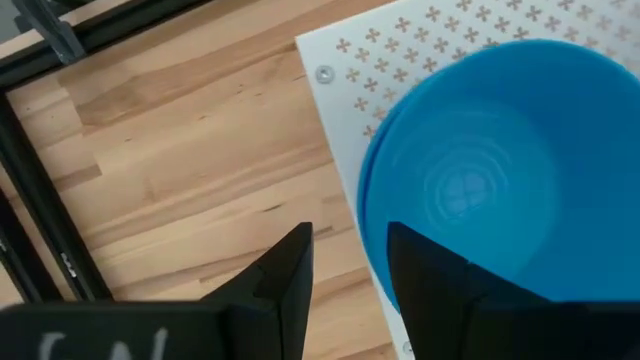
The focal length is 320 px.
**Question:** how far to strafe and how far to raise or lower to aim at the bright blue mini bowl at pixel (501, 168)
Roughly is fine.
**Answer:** 8 cm to the right, 1 cm up

